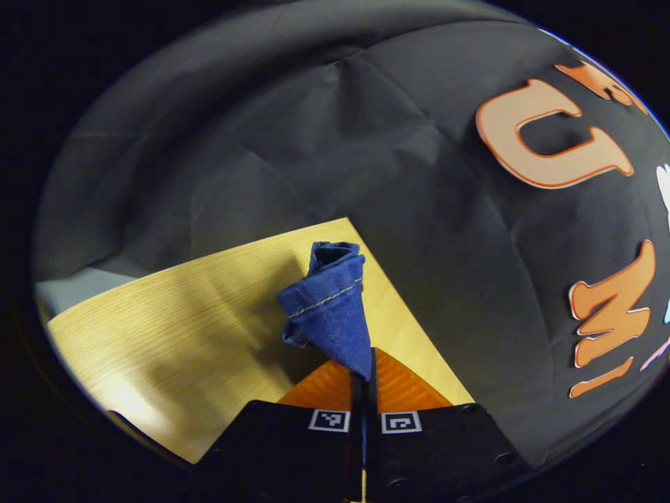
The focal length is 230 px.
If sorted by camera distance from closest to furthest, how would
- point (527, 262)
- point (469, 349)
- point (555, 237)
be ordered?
point (555, 237)
point (527, 262)
point (469, 349)

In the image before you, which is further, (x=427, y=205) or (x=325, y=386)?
(x=427, y=205)

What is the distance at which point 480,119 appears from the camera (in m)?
0.290

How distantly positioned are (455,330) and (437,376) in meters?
0.163

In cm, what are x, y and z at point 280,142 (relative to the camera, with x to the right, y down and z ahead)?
(-14.3, -30.3, 48.1)

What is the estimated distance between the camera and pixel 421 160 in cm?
40.3

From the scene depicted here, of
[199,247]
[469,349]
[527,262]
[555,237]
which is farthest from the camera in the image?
[199,247]

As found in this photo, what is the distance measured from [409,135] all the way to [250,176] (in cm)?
40.3

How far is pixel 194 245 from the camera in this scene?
657 millimetres

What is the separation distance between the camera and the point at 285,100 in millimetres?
402

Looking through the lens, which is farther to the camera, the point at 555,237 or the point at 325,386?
the point at 555,237

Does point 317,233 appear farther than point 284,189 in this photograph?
No

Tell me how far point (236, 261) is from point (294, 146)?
0.375 m

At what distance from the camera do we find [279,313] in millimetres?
273

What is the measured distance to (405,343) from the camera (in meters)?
0.473

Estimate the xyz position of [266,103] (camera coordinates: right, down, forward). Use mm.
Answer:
(-176, -388, 398)

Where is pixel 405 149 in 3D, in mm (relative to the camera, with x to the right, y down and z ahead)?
(141, -248, 410)

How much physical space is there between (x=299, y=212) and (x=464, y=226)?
41.2cm

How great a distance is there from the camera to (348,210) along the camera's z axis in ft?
1.825

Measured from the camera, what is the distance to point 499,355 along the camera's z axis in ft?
1.485

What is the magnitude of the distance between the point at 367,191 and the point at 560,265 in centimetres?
49.1

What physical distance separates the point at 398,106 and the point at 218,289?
493 mm

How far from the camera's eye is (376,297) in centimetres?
48.9
